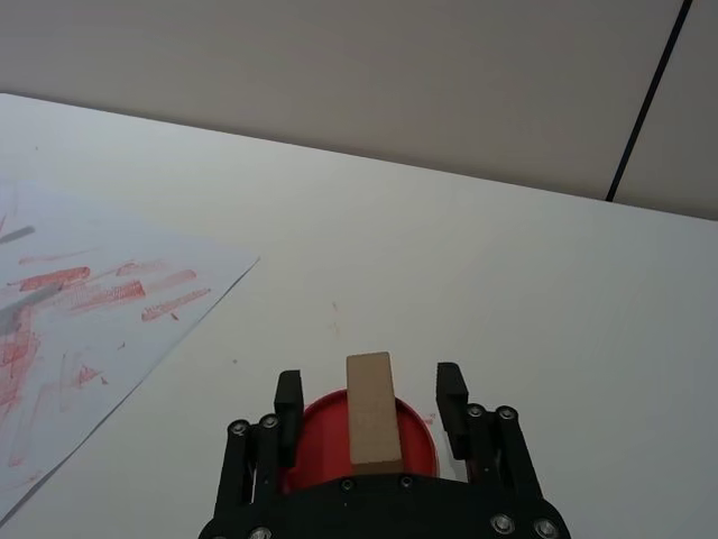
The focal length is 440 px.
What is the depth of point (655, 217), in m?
0.311
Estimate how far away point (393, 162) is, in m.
0.393
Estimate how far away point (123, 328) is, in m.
0.255
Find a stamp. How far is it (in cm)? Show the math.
Position in the image: (371, 410)
Endpoints: (348, 416), (395, 411)
Size in the image = sqrt((395 - 348)^2 + (416 - 411)^2) = 47 px
Actual size: about 1.6 cm
Distance = focal length * actual size / size in the image = 440 * 1.6 / 47 = 15.0 cm
